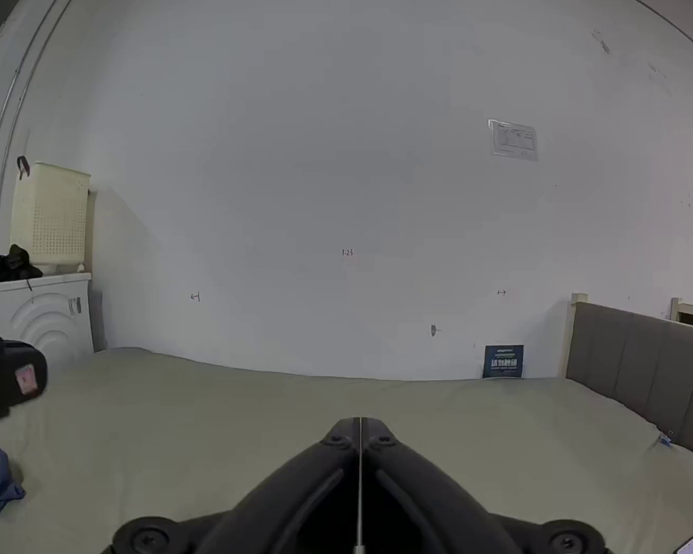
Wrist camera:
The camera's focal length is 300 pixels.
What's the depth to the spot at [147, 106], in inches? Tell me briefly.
The depth is 46.5 inches.

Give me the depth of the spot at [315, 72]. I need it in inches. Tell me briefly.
It's about 43.6 inches away.

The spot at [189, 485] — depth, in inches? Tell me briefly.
About 16.8 inches.

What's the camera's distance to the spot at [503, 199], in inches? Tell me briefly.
42.0 inches.

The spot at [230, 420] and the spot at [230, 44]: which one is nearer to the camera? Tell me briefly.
The spot at [230, 420] is closer.

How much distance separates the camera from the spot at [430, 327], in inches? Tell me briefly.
It's about 43.5 inches away.

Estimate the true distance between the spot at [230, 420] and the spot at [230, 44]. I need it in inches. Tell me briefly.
Straight line: 62.9 inches.

